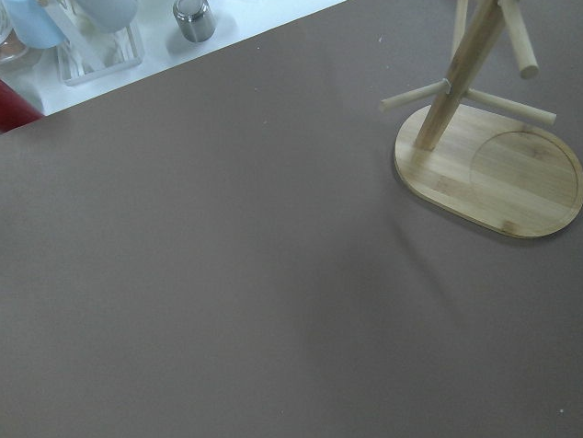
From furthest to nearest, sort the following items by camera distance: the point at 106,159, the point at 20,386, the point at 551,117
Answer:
the point at 106,159 → the point at 20,386 → the point at 551,117

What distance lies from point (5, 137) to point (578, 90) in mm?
734

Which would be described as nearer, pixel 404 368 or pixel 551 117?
pixel 551 117

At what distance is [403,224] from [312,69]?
23.5cm

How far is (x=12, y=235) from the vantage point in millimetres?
523

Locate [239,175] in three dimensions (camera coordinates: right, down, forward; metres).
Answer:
(-0.064, -0.053, 0.523)

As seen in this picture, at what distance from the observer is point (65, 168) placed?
0.54 meters

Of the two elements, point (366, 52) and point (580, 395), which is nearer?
point (580, 395)

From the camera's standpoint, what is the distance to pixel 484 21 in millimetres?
303

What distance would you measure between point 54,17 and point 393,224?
20.55 inches

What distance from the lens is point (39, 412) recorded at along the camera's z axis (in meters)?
0.46

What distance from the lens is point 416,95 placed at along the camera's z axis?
14.35 inches

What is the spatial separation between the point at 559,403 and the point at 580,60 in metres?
0.41

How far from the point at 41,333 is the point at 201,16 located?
0.50 meters

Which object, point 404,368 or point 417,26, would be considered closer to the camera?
point 404,368

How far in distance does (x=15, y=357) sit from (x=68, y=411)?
3.56 inches

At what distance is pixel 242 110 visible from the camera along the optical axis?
21.57 inches

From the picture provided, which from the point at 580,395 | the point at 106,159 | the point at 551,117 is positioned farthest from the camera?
the point at 106,159

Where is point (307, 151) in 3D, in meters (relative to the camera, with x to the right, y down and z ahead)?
(0.020, -0.083, 0.526)

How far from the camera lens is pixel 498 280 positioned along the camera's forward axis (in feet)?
1.53

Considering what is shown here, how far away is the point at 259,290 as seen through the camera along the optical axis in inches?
18.97

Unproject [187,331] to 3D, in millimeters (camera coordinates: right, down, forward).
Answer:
(-116, 125, 475)

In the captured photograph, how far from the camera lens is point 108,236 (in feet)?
1.68
